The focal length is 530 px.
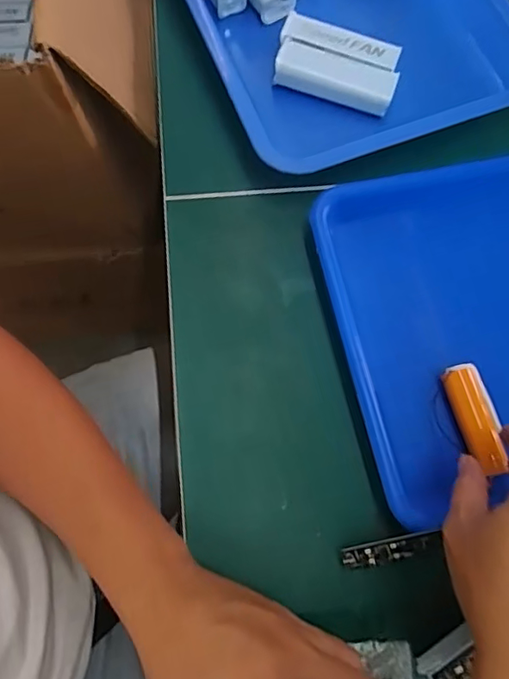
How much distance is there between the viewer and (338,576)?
36.1 cm

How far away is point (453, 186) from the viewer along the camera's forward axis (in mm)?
422

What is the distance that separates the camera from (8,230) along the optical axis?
618 mm

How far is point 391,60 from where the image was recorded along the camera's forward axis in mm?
435

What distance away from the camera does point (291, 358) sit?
0.403m

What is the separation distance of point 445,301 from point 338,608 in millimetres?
273

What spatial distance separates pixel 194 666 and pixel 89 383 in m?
0.314

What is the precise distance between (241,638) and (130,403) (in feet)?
0.885

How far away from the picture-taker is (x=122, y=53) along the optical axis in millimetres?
418

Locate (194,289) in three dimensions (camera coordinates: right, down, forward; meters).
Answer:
(-0.049, -0.044, 0.407)

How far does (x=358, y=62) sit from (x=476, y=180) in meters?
0.139

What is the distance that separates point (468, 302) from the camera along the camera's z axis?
0.485 metres

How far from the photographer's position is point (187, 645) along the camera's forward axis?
0.296 meters

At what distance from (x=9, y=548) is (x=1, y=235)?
1.356ft

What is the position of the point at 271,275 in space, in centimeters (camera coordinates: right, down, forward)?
(1.1, -5.5, 41.1)

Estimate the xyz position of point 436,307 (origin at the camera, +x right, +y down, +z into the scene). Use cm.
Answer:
(16.3, -3.5, 49.2)

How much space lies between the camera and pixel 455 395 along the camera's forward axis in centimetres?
37.6

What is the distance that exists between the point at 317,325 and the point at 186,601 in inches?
8.08
